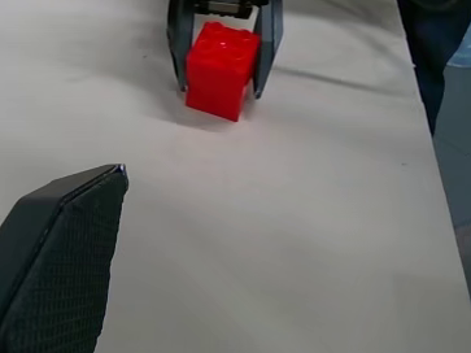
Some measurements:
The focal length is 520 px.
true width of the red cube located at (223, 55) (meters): 0.03
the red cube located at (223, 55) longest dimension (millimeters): 47
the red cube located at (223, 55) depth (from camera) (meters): 0.27
